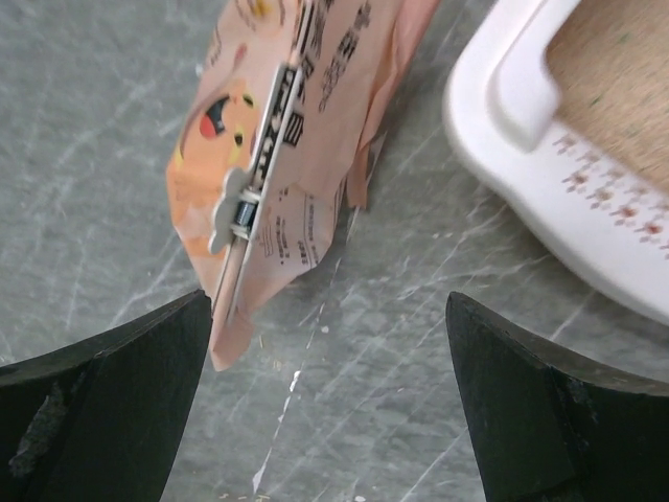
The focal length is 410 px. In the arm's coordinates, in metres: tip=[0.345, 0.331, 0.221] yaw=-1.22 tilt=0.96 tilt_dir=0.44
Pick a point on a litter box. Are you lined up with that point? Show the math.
Litter box: pixel (577, 190)
Where the gripper would land if lowered straight down: (366, 290)
Offset right in the picture: about 0.126 m
Offset up in the picture: about 0.058 m
Picture right, in the arm's axes = (cos(yaw), sin(yaw)) = (cos(-1.22), sin(-1.22)) = (0.344, -0.939)
Picture up, in the arm's axes = (-sin(yaw), cos(yaw)) = (0.939, 0.344)
Move = offset right * picture right + offset up * picture up = 0.126 * (0.344, -0.939) + 0.058 * (0.939, 0.344) = (0.098, -0.098) m
New position = tip + move = (0.345, 0.331) + (0.098, -0.098) = (0.443, 0.233) m
Length of the move = sqrt(0.098^2 + (-0.098)^2) = 0.139 m
Lined up (within 0.02 m)? 0.139 >= 0.02, so no
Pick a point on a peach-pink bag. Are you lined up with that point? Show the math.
Peach-pink bag: pixel (361, 42)
Where the gripper would land if lowered straight down: (366, 290)
Offset right in the picture: about 0.005 m
Offset up in the picture: about 0.155 m
Picture right, in the arm's axes = (cos(yaw), sin(yaw)) = (cos(-1.22), sin(-1.22)) = (0.344, -0.939)
Picture up, in the arm's axes = (-sin(yaw), cos(yaw)) = (0.939, 0.344)
Move = offset right * picture right + offset up * picture up = 0.005 * (0.344, -0.939) + 0.155 * (0.939, 0.344) = (0.147, 0.049) m
New position = tip + move = (0.345, 0.331) + (0.147, 0.049) = (0.492, 0.380) m
Length of the move = sqrt(0.147^2 + 0.049^2) = 0.155 m
Lined up (within 0.02 m)? 0.155 >= 0.02, so no
